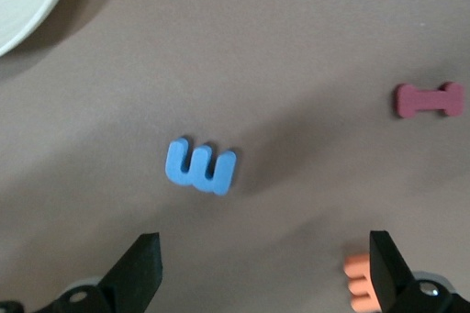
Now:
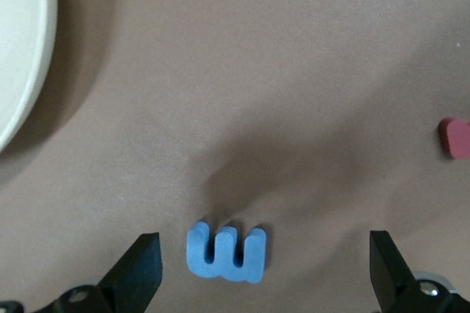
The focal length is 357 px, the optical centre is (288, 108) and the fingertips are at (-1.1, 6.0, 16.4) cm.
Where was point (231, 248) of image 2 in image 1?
[205, 163]
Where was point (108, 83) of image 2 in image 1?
[120, 3]
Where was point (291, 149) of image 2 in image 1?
[270, 87]
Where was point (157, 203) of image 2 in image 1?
[146, 116]
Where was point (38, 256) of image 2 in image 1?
[33, 147]
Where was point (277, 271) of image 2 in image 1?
[241, 187]
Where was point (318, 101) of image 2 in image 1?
[300, 52]
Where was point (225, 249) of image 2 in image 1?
[200, 163]
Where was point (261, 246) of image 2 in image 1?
[230, 165]
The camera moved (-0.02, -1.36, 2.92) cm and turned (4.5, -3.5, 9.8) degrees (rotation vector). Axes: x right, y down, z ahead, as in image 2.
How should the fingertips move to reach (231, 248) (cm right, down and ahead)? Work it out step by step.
In image 1: (205, 163)
Lens distortion: small
With the camera's turn undone = (205, 163) rotated by (-4.5, 3.5, -9.8) degrees = (239, 203)
Parallax in y = 203 - 248 = -45 px
Pixels from centre = 203 - 108 = 95 px
Depth = (focal length · move down - pixels from centre · move ahead) / parallax = (357 · (-1.36) - 95 · 2.92) / (-45) = (-485.52 - 277.4) / (-45) = -762.92 / (-45) = 17.0 cm
Right of the camera = (x - centre x) · depth / focal length = (231 - 288) · 17.0 / 357 = -2.7 cm
Down from the camera = (y - centre y) · depth / focal length = (248 - 108) · 17.0 / 357 = 6.7 cm
From the fingertips = (right, down, depth) - fingertips = (-2.7, 6.7, 17.0) - (-1.1, 6.0, 16.4) = (-1.6, 0.7, 0.6) cm
If I closed now, would that point be between the fingertips? maybe
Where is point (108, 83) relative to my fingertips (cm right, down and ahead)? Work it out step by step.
In image 1: (120, 3)
Lens distortion: small
With the camera's turn undone = (120, 3) rotated by (-4.5, 3.5, -9.8) degrees = (136, 62)
Parallax in x = 136 - 108 = 28 px
Pixels from centre = 136 - 288 = -152 px
Depth = (focal length · move right - pixels from centre · move ahead) / parallax = (357 · (-0.02) - (-152) · 2.92) / 28 = (-7.14 - (-443.84)) / 28 = 436.7 / 28 = 15.6 cm
Right of the camera = (x - centre x) · depth / focal length = (108 - 288) · 15.6 / 357 = -7.9 cm
Down from the camera = (y - centre y) · depth / focal length = (83 - 108) · 15.6 / 357 = -1.1 cm
From the fingertips = (right, down, depth) - fingertips = (-7.9, -1.1, 15.6) - (-1.1, 6.0, 16.4) = (-6.8, -7.1, -0.8) cm
If I closed now, would that point be between the fingertips? no
